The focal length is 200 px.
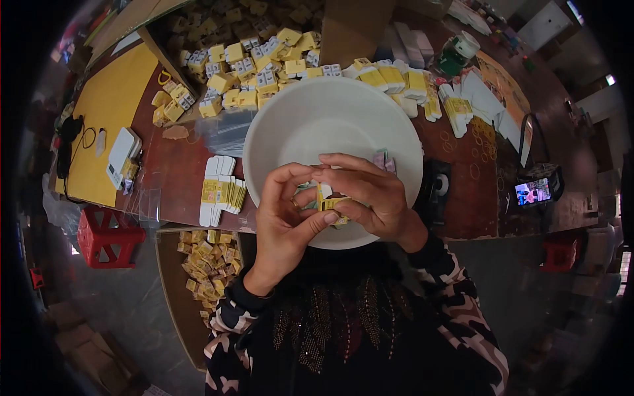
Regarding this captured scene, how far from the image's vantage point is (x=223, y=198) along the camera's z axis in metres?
0.392

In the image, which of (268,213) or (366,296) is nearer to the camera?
(268,213)

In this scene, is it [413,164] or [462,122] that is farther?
[462,122]

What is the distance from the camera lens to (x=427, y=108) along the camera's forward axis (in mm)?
463

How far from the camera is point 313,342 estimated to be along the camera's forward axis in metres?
0.202

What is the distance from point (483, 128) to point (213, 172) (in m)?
0.786

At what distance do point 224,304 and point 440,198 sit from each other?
466 millimetres

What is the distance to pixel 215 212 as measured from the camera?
394 millimetres

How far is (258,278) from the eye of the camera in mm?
229

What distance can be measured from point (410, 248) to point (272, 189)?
0.704ft

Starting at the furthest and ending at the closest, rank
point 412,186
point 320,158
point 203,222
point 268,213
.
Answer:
1. point 203,222
2. point 412,186
3. point 320,158
4. point 268,213

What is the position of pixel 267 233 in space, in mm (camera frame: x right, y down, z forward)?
(-65, 39, 213)

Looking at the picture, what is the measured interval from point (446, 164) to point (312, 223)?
0.357 m

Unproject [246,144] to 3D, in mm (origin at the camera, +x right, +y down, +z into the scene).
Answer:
(-140, -92, 324)

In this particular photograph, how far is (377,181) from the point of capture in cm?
21.8

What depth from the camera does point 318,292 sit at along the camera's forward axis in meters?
0.276

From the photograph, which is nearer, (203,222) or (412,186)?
(412,186)

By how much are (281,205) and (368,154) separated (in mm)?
283

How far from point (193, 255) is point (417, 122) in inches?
34.74

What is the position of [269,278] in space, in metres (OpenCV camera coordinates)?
(-0.070, 0.099, 0.227)

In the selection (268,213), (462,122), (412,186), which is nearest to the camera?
(268,213)

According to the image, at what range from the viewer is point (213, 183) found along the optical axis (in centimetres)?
39.5

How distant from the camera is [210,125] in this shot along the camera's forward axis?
38.9cm
